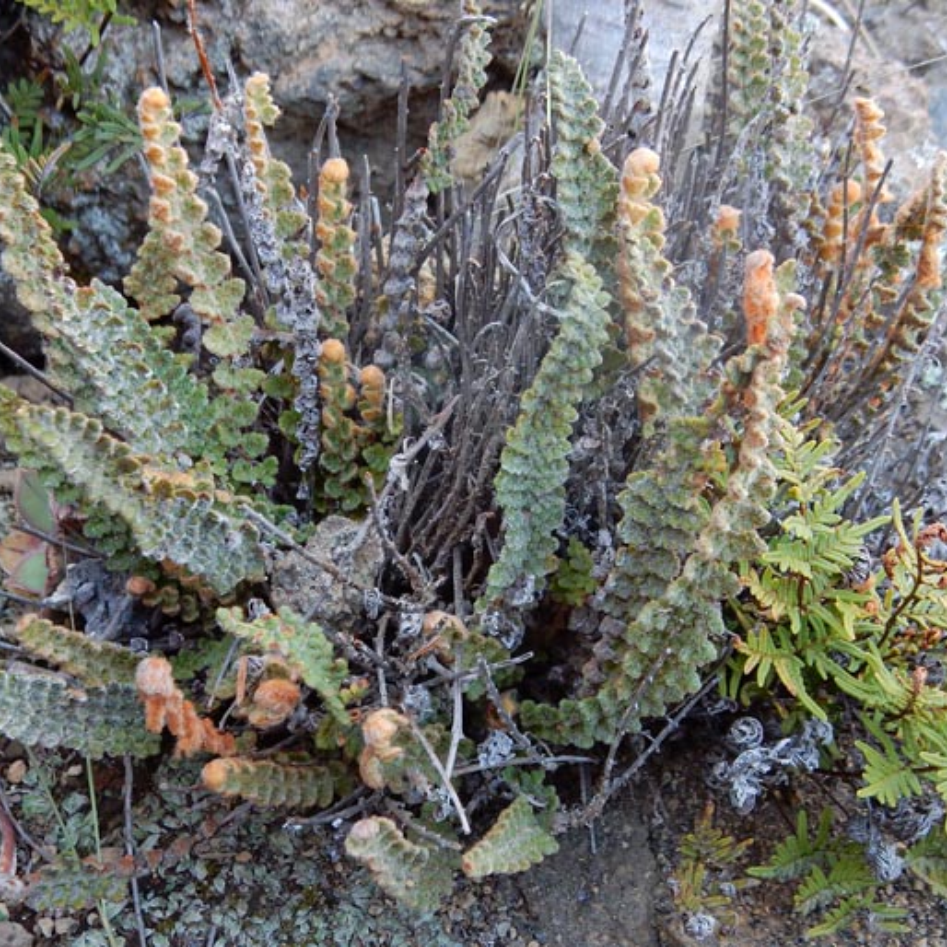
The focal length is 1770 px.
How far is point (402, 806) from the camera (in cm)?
41.7
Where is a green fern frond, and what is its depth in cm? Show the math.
Position in the image: (544, 443)
Edge pixels: (503, 608), (588, 266)
Size in the image = √((588 − 503)² + (608 − 266)²) = 352 px
True size ≈ 8.1 cm
Distance = focal length × true size ÷ size in the image = 1770 × 8.1 ÷ 352 = 40.7 cm
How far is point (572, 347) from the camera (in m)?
0.392
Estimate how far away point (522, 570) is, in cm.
41.9
